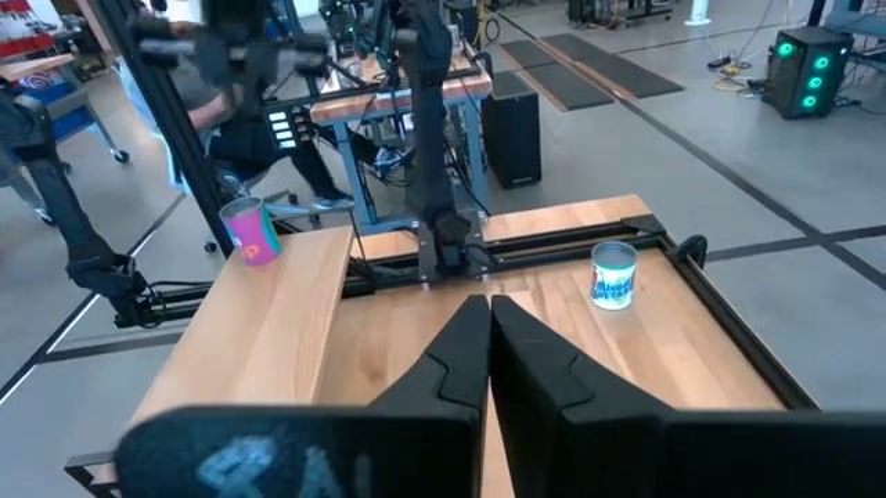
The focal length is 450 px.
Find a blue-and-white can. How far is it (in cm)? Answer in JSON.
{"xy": [613, 271], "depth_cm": 65.0}
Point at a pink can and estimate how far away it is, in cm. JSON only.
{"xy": [249, 227], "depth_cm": 64.1}
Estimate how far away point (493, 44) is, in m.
5.745
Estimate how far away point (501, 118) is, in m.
2.583
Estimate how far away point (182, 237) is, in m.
3.047
